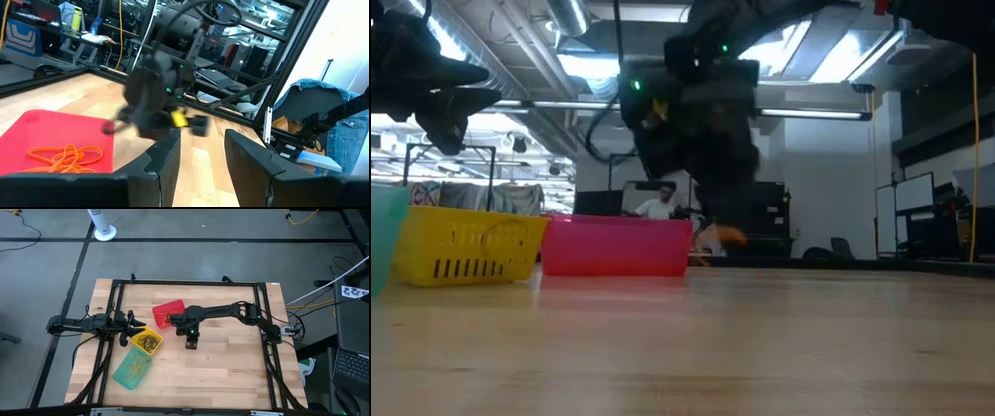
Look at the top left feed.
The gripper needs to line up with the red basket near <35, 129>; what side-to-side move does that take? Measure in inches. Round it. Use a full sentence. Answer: Compared with the fingertips, the red basket near <35, 129> sits off to the side by 10 in to the left.
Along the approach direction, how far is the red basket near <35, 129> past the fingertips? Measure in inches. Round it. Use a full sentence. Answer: The red basket near <35, 129> lies ahead of the gripper tips, along the gripper axis, by 6 in.
